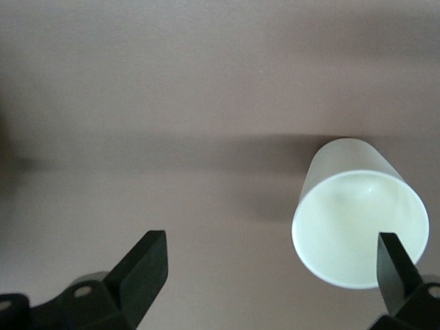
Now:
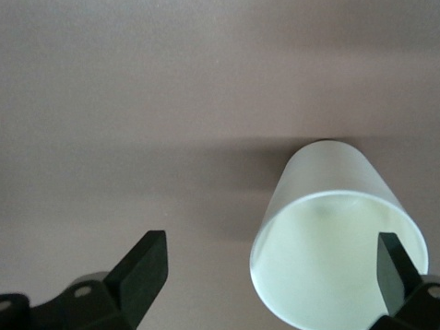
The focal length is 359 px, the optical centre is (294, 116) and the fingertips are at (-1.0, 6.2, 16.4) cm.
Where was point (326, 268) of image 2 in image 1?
[348, 240]
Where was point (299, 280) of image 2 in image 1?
[327, 248]
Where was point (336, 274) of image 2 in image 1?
[356, 245]
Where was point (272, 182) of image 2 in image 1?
[302, 172]
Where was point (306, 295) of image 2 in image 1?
[333, 259]
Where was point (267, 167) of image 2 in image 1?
[298, 158]
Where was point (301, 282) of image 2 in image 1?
[328, 249]
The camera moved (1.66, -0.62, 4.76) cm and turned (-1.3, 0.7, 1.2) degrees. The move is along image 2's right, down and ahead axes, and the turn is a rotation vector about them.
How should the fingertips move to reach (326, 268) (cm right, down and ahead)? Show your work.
Same point in image 1: (348, 240)
Lens distortion: small
With the camera's turn undone = (348, 240) rotated by (1.3, -0.7, -1.2) degrees = (346, 230)
Parallax in y = 230 - 268 = -38 px
Pixels from centre = 230 - 116 = 114 px
Depth = (focal length × move down - pixels from centre × move ahead) / parallax = (359 × (-0.62) - 114 × 4.76) / (-38) = (-222.58 - 542.64) / (-38) = -765.22 / (-38) = 20.1 cm
Right of the camera = (x - centre x) × depth / focal length = (326 - 294) × 20.1 / 359 = 1.8 cm
Down from the camera = (y - centre y) × depth / focal length = (268 - 116) × 20.1 / 359 = 8.5 cm
Offset = (right, down, depth) - fingertips = (1.8, 8.5, 20.1) - (-1.0, 6.2, 16.4) = (2.8, 2.3, 3.7) cm
Would closing now pinch that exact spot? no
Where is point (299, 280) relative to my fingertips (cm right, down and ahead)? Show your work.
Same point in image 1: (327, 248)
Lens distortion: small
With the camera's turn undone = (327, 248) rotated by (1.3, -0.7, -1.2) degrees = (325, 238)
Parallax in y = 238 - 280 = -42 px
Pixels from centre = 238 - 116 = 122 px
Depth = (focal length × move down - pixels from centre × move ahead) / parallax = (359 × (-0.62) - 122 × 4.76) / (-42) = (-222.58 - 580.72) / (-42) = -803.3 / (-42) = 19.1 cm
Right of the camera = (x - centre x) × depth / focal length = (299 - 294) × 19.1 / 359 = 0.3 cm
Down from the camera = (y - centre y) × depth / focal length = (280 - 116) × 19.1 / 359 = 8.7 cm
Offset = (right, down, depth) - fingertips = (0.3, 8.7, 19.1) - (-1.0, 6.2, 16.4) = (1.3, 2.5, 2.7) cm
Would closing now pinch that exact spot? no
